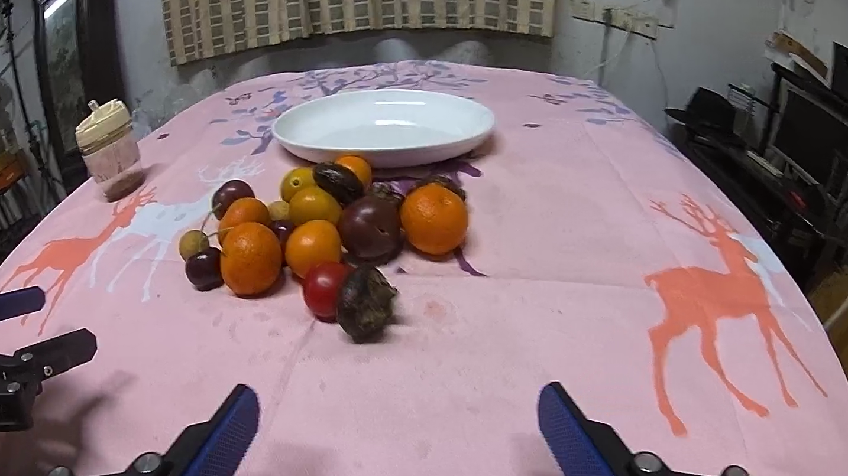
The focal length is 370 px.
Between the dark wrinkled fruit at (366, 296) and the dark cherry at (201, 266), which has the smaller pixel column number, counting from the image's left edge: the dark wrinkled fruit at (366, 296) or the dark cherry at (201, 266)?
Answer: The dark cherry.
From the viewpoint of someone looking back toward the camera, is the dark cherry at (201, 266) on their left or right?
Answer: Right.
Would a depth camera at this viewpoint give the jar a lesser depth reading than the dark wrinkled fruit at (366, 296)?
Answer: No.
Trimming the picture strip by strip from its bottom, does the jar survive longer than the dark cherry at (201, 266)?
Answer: Yes.
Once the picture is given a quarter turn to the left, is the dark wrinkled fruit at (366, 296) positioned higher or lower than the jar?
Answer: Higher.
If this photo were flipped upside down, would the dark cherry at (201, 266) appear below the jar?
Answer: No.
